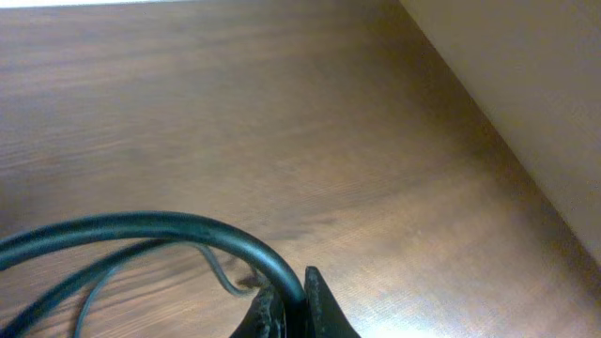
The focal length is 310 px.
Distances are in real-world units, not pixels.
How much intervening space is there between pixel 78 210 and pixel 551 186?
2.232 feet

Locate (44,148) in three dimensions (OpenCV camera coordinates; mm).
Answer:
(-283, -22, 337)

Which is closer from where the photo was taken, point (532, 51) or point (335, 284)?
point (335, 284)

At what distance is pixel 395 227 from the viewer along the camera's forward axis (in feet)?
1.347

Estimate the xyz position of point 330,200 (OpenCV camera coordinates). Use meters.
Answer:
(0.043, 0.042, 0.403)

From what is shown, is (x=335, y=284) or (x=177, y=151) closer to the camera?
(x=335, y=284)

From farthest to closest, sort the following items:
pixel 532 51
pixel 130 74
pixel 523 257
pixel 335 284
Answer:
pixel 532 51
pixel 523 257
pixel 130 74
pixel 335 284

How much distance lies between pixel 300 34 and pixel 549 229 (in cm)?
52.7

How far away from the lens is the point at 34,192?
315mm

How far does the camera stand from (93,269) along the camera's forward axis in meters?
0.296

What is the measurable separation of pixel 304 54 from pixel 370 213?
0.290 m

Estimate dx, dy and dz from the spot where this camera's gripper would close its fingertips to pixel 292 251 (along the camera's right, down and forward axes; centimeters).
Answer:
(-0.6, 6.2, 26.4)

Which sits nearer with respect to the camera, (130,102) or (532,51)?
(130,102)

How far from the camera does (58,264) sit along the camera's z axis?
29.2cm

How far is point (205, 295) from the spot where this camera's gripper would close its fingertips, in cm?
25.7

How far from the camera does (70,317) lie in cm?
27.5

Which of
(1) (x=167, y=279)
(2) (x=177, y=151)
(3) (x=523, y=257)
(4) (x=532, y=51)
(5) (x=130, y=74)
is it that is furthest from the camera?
(4) (x=532, y=51)

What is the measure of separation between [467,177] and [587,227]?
19.8cm

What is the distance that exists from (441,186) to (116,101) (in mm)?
472

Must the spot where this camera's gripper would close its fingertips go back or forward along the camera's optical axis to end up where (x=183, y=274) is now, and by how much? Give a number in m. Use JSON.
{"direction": "forward", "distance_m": 0.222}

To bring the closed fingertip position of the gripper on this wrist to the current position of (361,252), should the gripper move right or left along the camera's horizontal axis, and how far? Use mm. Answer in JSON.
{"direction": "right", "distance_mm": 79}

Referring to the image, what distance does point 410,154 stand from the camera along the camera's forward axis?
0.479 meters

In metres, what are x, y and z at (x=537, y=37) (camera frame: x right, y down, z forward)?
(0.372, -0.204, 0.468)

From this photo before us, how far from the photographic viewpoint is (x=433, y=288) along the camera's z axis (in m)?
0.384

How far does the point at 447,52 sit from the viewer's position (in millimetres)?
608

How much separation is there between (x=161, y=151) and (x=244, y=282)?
0.608 feet

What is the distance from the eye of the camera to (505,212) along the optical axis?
1.566 ft
